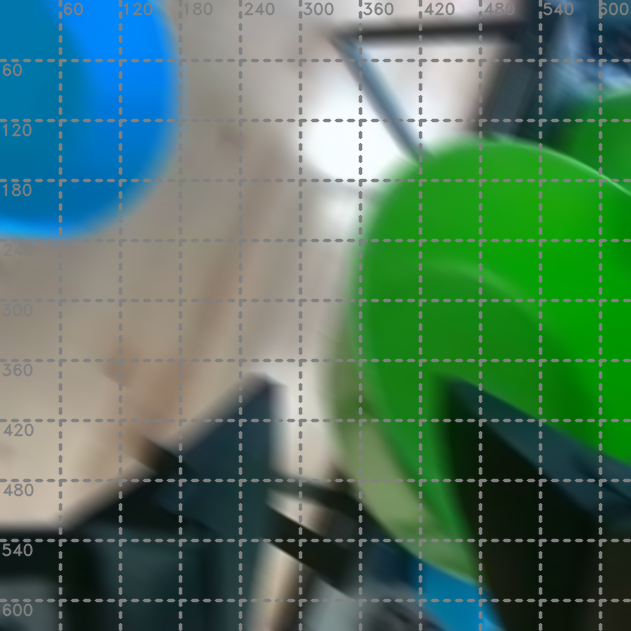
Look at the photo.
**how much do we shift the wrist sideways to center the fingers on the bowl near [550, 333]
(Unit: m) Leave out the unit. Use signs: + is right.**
0.065

